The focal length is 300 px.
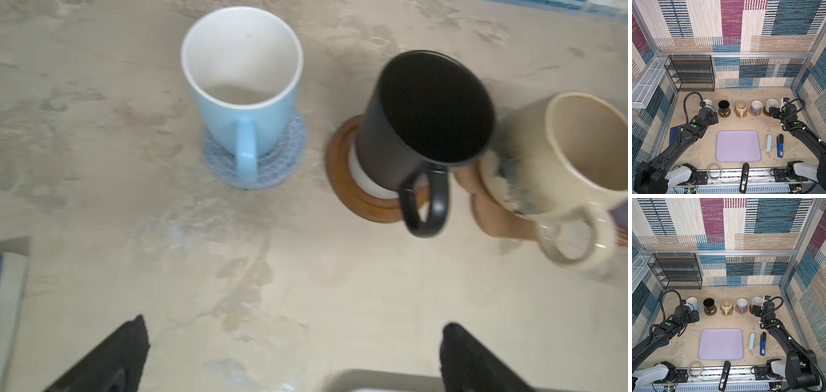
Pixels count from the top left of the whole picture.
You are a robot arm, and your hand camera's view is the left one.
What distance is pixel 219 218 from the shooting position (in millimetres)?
273

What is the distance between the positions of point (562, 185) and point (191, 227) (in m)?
0.30

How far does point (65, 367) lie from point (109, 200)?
0.12 meters

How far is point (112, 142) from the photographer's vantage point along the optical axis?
10.82 inches

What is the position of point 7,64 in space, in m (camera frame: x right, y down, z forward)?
(-0.316, -0.125, 0.278)

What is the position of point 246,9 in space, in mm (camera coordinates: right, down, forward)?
(-50, -130, 210)

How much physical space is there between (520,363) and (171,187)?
0.34 meters

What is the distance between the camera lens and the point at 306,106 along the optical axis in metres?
0.33

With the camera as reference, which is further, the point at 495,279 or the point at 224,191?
the point at 495,279

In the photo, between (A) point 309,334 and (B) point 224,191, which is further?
(B) point 224,191

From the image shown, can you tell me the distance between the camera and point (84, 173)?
0.859 ft

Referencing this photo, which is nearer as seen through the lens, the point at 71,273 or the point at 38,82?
the point at 71,273

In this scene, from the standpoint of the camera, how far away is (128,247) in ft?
0.82

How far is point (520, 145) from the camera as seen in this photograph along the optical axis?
26.0 cm

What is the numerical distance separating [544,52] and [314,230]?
39.8 centimetres

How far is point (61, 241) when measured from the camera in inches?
9.57

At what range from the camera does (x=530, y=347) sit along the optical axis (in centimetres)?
29.1

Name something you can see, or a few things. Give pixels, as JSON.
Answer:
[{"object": "squat beige mug", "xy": [569, 159]}]
